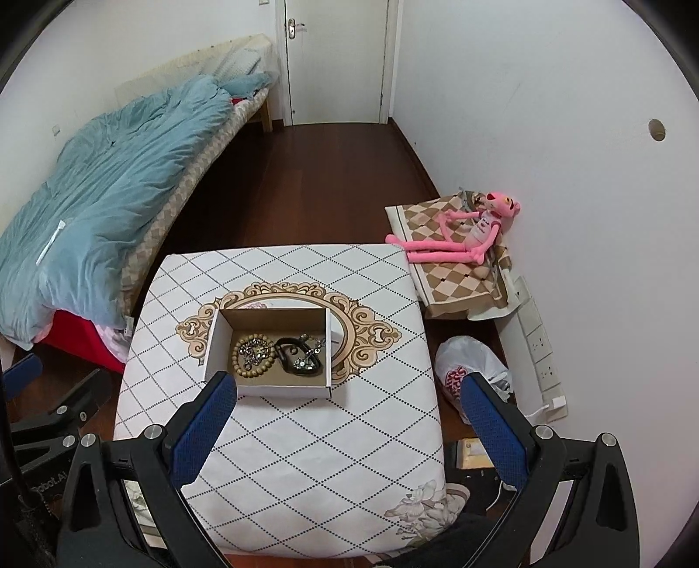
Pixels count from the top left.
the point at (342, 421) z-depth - 367 mm.
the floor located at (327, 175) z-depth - 1525 mm.
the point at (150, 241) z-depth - 603 mm.
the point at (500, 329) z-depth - 828 mm.
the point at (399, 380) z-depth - 404 mm.
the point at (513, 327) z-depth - 750 mm.
